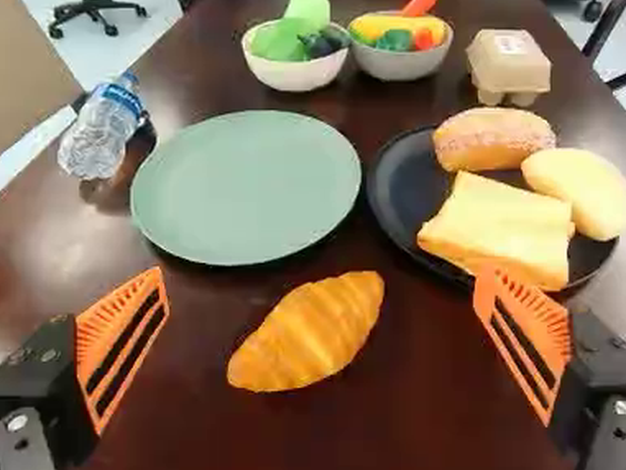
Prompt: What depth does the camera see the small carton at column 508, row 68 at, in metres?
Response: 0.53 metres.

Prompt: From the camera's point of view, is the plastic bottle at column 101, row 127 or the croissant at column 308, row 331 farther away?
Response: The plastic bottle.

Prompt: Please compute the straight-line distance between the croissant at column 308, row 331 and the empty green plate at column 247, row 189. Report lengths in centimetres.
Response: 21 centimetres.

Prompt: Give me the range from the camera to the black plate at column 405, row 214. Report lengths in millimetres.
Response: 411 millimetres.

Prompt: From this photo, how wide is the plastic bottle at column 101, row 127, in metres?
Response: 0.06 metres.

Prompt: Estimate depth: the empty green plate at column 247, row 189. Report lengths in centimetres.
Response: 45 centimetres.

